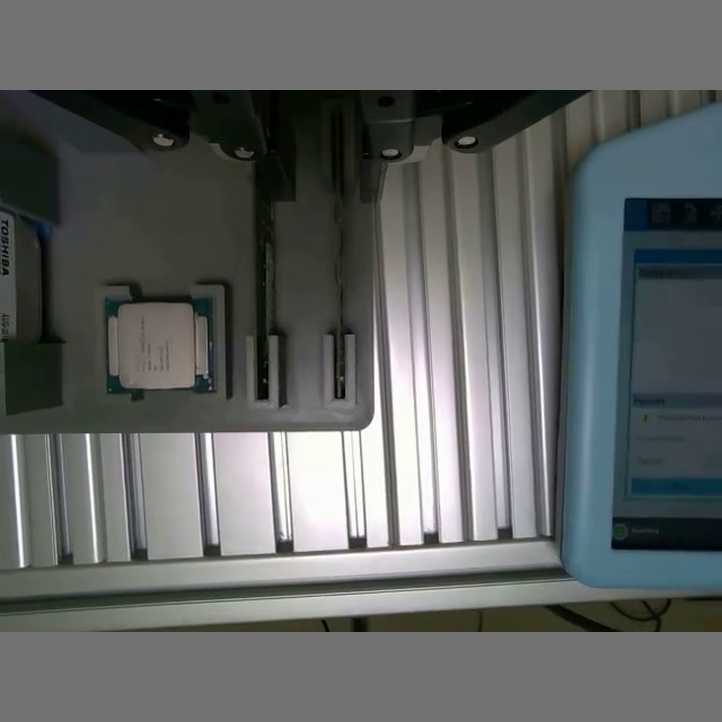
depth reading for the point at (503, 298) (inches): 9.4
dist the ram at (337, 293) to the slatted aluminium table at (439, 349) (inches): 2.5
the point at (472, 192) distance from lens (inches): 9.4
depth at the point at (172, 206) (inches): 9.0
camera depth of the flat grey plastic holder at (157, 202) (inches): 9.0
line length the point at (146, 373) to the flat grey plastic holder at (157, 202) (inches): 3.5
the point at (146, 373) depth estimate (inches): 8.5
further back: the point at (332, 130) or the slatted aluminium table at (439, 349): slatted aluminium table at (439, 349)
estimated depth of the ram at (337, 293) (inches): 8.6
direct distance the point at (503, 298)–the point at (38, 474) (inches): 10.6
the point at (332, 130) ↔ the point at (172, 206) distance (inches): 3.6
